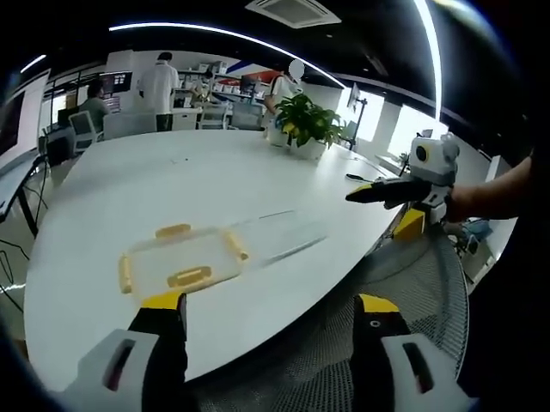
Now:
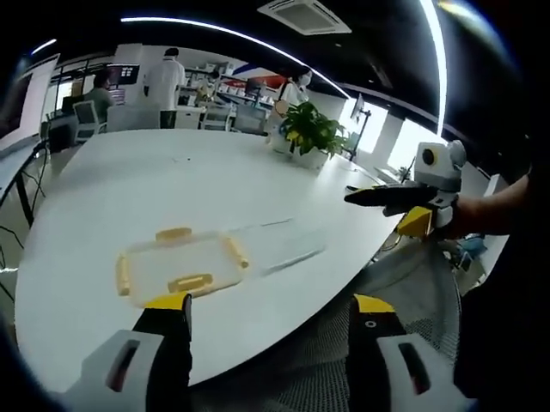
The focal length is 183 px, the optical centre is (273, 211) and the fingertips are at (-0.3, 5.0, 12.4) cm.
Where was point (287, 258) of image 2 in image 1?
[287, 248]
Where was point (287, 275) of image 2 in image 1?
[287, 265]
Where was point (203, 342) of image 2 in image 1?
[201, 336]
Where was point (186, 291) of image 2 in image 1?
[184, 286]
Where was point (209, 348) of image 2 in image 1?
[208, 342]
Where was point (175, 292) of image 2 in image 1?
[174, 286]
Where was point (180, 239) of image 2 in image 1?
[179, 235]
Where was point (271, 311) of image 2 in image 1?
[271, 301]
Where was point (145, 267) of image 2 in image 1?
[146, 265]
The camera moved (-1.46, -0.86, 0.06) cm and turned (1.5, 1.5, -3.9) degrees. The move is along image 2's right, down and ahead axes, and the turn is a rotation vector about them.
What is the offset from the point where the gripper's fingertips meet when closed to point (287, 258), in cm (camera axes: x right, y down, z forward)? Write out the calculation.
In image 1: (287, 248)
Lens distortion: small
Without the rotation = (287, 248) rotated by (-1.5, -1.5, 3.9) degrees = (280, 254)
Disparity in x = 280 - 287 = -7 px, too small to triangulate
Depth ≈ 32.8 cm
Right of the camera ≈ 2.5 cm
Down from the camera ≈ 8.7 cm
Offset = (right, down, depth) - fingertips = (2.5, 8.7, 32.8) - (-0.3, 5.0, 12.4) = (2.8, 3.7, 20.4) cm
Between the fingers? no
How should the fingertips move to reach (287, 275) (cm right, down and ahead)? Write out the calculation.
In image 1: (287, 265)
Lens distortion: small
Without the rotation = (287, 265) rotated by (-1.5, -1.5, 3.9) degrees = (278, 271)
Disparity in x = 278 - 287 = -9 px, too small to triangulate
Depth ≈ 29.3 cm
Right of the camera ≈ 2.3 cm
Down from the camera ≈ 10.8 cm
Offset = (right, down, depth) - fingertips = (2.3, 10.8, 29.3) - (-0.3, 5.0, 12.4) = (2.6, 5.8, 16.9) cm
Between the fingers? no
